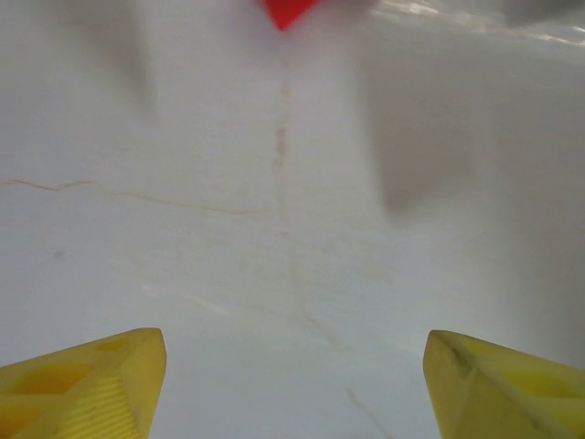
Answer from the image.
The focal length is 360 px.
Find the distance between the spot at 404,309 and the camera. approx. 4.5 inches
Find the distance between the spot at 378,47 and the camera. approx. 4.6 inches
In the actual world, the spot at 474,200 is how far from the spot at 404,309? approx. 1.6 inches
